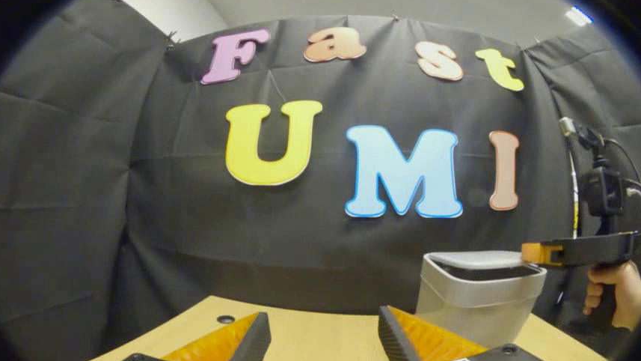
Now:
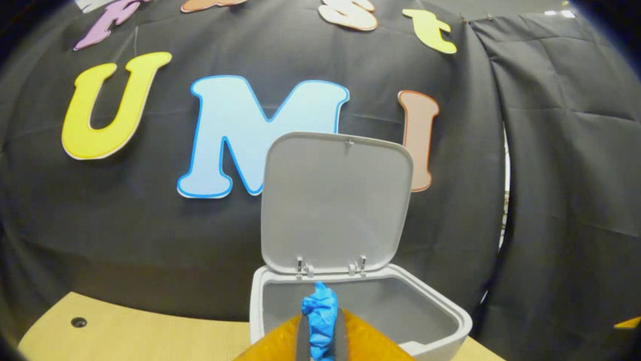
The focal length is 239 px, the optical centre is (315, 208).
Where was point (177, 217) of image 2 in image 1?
[339, 232]
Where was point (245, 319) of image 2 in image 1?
[377, 313]
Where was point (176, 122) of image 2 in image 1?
[335, 159]
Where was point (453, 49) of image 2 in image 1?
[521, 86]
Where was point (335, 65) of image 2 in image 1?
[442, 114]
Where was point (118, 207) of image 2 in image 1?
[289, 222]
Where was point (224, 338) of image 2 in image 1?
[364, 328]
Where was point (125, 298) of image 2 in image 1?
[276, 297]
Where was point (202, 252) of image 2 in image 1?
[360, 256]
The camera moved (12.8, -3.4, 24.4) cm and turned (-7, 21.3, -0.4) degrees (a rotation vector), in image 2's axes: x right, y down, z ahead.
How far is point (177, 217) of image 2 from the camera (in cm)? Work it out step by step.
In image 1: (339, 232)
Lens distortion: too large to triangulate
Depth by eye ≈ 48.8 cm
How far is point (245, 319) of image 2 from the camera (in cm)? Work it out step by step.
In image 1: (377, 313)
Lens distortion: too large to triangulate
Depth by eye ≈ 57.1 cm
